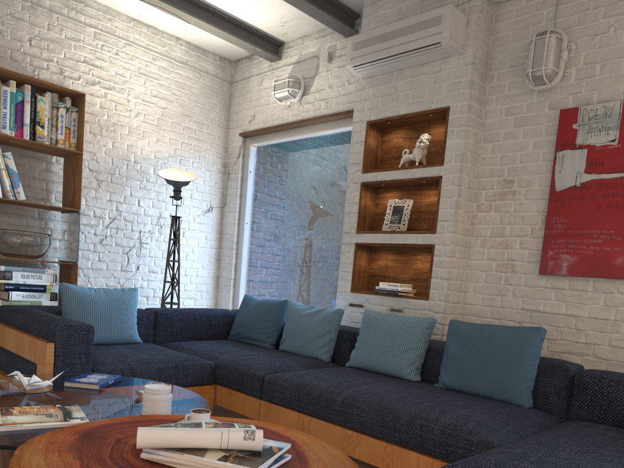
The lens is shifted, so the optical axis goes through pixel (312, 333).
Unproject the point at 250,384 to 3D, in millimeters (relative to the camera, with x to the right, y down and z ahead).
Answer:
(-367, 307, 3152)

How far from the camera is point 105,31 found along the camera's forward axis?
14.3 ft

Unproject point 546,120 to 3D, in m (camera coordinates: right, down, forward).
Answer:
(1.39, -1.26, 3.16)

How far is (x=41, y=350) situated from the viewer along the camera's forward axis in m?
2.69

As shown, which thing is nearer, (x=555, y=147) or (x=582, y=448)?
(x=582, y=448)

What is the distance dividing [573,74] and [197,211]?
3.41 meters

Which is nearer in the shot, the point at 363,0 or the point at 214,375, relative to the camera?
the point at 214,375

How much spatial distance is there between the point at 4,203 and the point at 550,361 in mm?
3940

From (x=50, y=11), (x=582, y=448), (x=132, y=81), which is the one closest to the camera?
(x=582, y=448)

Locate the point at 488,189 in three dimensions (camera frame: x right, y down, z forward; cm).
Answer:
(113, -92, 342)

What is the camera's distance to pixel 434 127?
3683 millimetres

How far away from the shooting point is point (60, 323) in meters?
2.69

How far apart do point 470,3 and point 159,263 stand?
10.7ft

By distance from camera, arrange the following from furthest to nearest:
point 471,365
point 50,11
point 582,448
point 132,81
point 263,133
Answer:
point 263,133 → point 132,81 → point 50,11 → point 471,365 → point 582,448

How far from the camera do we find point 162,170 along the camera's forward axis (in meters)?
4.57

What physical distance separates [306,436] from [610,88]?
263 centimetres

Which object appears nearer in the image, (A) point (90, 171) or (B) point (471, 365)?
(B) point (471, 365)

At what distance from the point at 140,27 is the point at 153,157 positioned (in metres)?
1.06

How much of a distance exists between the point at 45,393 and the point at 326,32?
3724 mm

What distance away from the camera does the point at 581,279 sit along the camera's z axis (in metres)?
3.03

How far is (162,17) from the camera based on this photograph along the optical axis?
4480 millimetres

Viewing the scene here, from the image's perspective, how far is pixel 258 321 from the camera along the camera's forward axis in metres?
4.09

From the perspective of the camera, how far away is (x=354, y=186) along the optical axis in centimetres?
397
